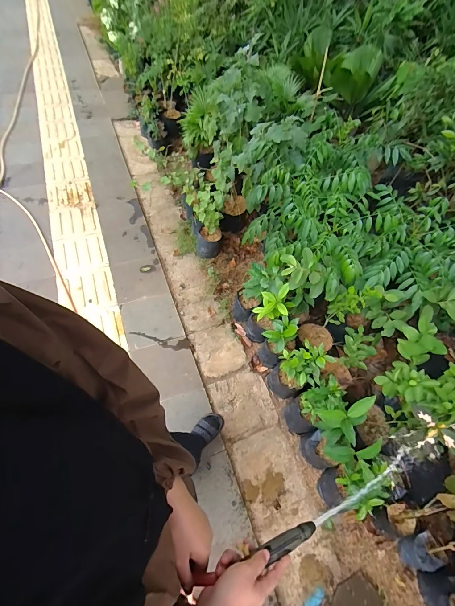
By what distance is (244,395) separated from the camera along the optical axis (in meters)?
1.503

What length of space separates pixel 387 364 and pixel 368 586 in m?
1.067

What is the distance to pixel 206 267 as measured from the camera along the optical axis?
194.9cm

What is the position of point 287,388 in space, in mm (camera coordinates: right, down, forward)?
(293, 417, 1420)

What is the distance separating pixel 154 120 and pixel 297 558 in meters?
3.009

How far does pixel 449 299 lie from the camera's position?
52.28 inches

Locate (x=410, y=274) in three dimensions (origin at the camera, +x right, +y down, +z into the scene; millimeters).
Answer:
(926, -145, 1480)

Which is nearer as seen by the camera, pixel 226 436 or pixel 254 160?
pixel 226 436

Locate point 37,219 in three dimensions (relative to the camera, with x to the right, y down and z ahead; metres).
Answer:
(-1.326, -0.581, 2.045)

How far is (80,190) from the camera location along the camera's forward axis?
2160 millimetres

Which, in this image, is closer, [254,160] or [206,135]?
[254,160]

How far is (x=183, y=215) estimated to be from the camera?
2.205 meters

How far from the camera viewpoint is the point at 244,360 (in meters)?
1.631

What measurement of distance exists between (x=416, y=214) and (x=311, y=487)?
1.434 metres

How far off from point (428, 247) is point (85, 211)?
2.153 m

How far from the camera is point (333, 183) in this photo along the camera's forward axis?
1.502 meters

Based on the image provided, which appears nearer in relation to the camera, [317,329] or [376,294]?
[376,294]

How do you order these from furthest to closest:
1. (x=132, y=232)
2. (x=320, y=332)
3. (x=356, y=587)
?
(x=132, y=232), (x=320, y=332), (x=356, y=587)

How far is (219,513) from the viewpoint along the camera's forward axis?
3.983 feet

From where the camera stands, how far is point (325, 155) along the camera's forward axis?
162.4 cm

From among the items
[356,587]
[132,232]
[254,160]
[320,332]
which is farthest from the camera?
[132,232]

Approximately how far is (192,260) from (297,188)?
2.631 ft

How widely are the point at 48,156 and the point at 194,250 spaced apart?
59.21 inches
